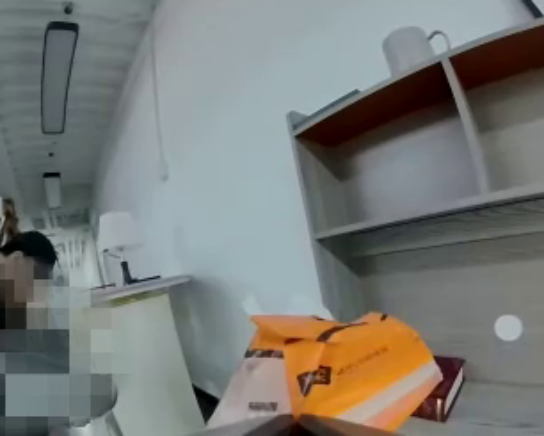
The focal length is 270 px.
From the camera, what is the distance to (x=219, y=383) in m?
1.167

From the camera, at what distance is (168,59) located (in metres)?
1.450

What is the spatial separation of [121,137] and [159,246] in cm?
127.5

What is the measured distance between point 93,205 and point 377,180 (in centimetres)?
473.4

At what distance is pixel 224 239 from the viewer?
1026mm

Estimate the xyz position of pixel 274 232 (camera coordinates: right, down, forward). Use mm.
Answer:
(7, 41, 807)

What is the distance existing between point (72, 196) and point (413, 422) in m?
5.097

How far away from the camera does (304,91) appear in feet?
2.321

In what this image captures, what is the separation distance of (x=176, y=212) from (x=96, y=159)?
295.6 centimetres

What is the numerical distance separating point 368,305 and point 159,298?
24.74 inches

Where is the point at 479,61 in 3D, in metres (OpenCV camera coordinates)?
(0.292, -0.253, 0.324)

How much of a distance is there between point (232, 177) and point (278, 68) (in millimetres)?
382

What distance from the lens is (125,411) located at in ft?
2.121

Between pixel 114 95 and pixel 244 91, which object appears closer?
pixel 244 91

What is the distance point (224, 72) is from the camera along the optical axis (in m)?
1.000

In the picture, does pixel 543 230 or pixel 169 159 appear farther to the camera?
pixel 169 159

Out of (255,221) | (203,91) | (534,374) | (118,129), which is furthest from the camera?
(118,129)

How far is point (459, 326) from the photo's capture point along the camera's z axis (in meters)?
0.406

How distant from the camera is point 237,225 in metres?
0.956

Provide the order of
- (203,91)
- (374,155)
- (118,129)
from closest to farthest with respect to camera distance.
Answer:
1. (374,155)
2. (203,91)
3. (118,129)

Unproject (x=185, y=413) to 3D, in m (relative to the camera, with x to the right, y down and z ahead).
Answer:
(-0.311, 0.632, 0.731)

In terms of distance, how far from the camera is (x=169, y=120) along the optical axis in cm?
140.7
